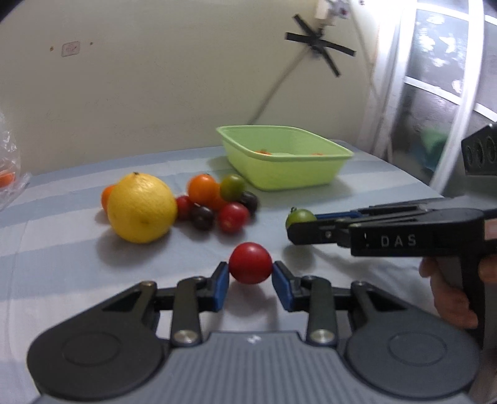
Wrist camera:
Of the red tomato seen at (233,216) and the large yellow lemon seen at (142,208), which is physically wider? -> large yellow lemon
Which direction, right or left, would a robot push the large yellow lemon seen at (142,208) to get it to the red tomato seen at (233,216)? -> right
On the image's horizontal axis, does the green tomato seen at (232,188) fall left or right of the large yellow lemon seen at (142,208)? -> right
